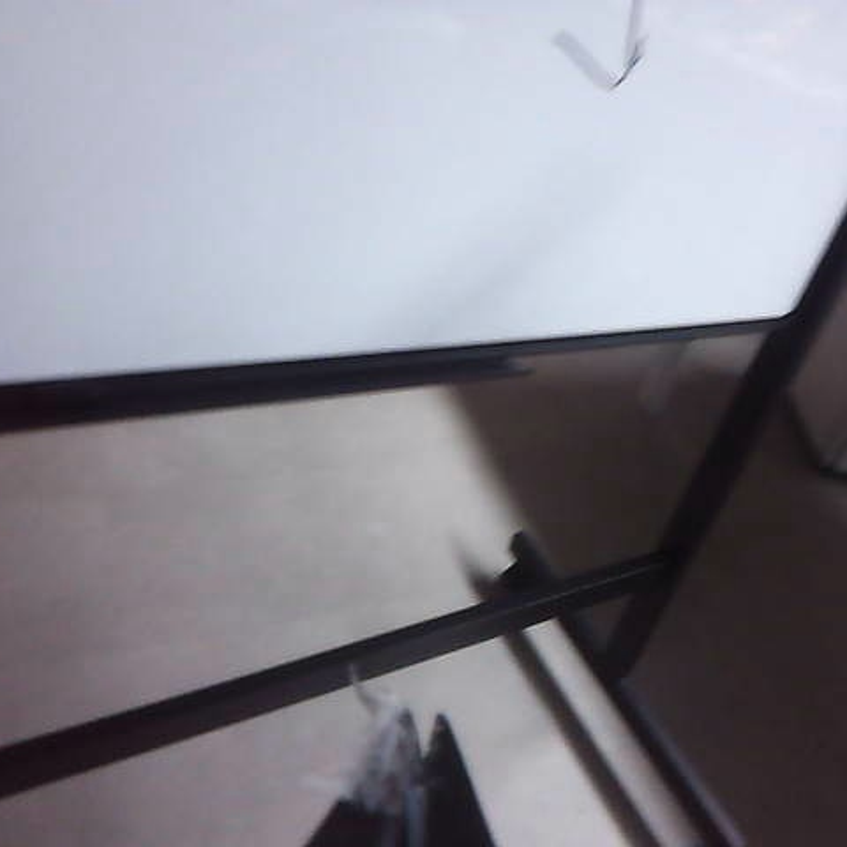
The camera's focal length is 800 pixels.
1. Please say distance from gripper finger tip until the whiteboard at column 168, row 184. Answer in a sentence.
The gap between the jaw tips and the whiteboard at column 168, row 184 is about 375 mm.
